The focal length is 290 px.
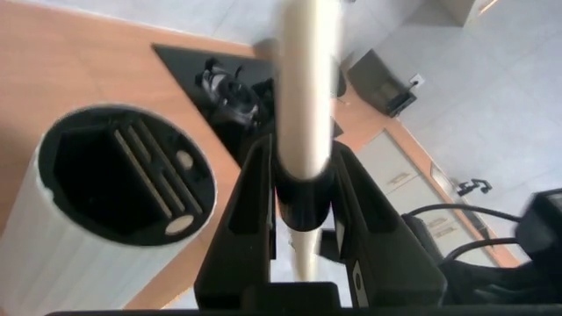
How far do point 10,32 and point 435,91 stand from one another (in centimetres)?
193.6

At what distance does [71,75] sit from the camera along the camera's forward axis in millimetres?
448

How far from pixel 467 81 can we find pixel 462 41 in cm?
23.2

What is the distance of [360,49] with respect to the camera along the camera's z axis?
170.6 cm

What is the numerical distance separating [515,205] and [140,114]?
6.989ft

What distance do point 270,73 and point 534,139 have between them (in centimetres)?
161.1

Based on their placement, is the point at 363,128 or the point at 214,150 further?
the point at 363,128

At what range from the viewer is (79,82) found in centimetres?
45.0

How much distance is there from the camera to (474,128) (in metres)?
1.70

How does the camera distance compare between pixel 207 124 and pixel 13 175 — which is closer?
pixel 13 175

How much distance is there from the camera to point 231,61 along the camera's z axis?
2.702 feet

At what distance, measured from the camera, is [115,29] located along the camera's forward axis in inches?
23.52

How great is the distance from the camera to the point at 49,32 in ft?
1.53

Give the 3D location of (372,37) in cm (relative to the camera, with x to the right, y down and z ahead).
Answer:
(54.1, -73.0, 165.1)

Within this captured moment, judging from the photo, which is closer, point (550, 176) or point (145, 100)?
point (145, 100)

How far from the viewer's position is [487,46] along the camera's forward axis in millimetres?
1596

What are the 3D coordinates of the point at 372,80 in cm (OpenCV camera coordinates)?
(51.4, -45.4, 157.4)
